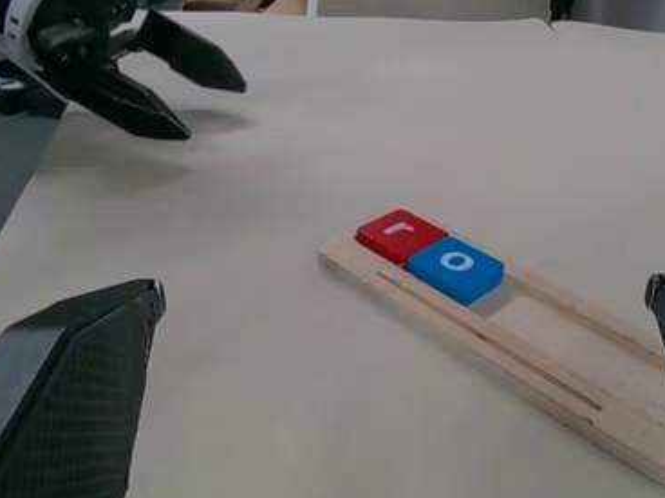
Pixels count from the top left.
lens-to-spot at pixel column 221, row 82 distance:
46 centimeters
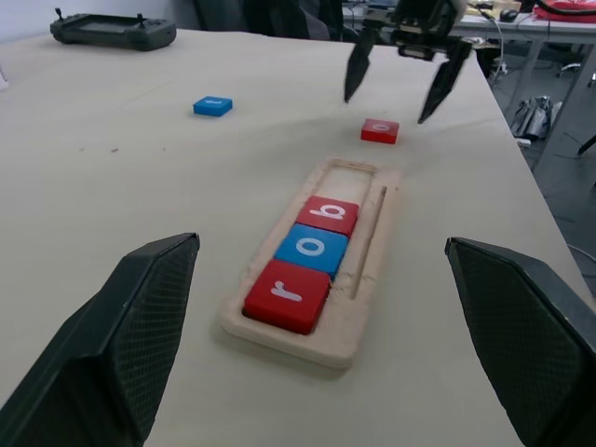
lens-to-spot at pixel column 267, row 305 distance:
15 centimeters
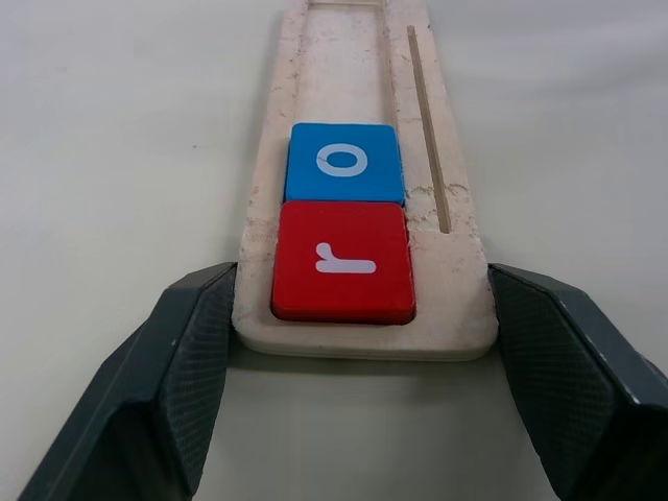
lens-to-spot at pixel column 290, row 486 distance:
8 centimeters
